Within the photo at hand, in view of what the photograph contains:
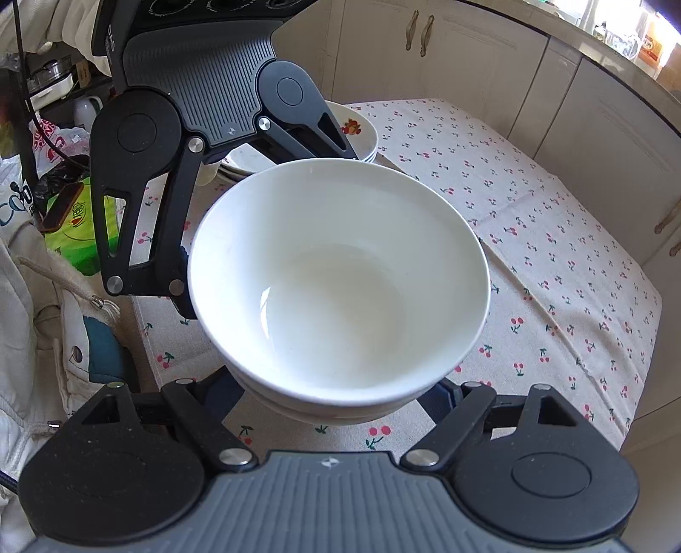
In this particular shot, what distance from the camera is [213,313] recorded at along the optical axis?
0.10 meters

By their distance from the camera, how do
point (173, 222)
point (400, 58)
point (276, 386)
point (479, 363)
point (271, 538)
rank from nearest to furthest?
point (271, 538) < point (276, 386) < point (173, 222) < point (479, 363) < point (400, 58)

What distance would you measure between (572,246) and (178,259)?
414 mm

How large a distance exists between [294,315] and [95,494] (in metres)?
0.11

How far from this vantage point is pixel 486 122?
0.67 metres

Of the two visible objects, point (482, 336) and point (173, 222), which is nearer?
point (173, 222)

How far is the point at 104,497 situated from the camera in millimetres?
35

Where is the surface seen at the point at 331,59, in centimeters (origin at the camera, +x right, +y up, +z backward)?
(0.6, 91.6, -100.7)

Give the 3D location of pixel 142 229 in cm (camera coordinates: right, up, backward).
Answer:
(-17.3, 5.8, -25.3)

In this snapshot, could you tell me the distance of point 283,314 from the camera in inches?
5.38

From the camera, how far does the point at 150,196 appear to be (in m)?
0.28

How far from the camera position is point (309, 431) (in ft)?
0.58

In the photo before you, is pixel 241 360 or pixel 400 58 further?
pixel 400 58

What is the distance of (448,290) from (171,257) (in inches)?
4.43

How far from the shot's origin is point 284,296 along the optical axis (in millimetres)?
141

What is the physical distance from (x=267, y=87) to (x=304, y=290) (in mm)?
106

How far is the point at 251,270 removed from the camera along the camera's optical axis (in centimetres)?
13.2

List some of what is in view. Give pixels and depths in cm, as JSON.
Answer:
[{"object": "green box", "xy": [76, 229], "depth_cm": 51.5}]
